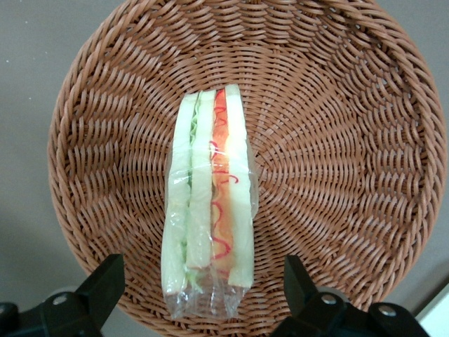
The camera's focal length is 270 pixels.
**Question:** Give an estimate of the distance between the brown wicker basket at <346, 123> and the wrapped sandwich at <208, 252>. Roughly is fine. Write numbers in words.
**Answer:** seventeen centimetres

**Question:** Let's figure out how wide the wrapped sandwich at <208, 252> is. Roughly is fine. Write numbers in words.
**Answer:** five centimetres

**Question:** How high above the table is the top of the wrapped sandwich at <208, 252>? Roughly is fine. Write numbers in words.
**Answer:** thirteen centimetres

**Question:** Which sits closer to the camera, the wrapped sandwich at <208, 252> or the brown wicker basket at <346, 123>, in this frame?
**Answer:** the wrapped sandwich

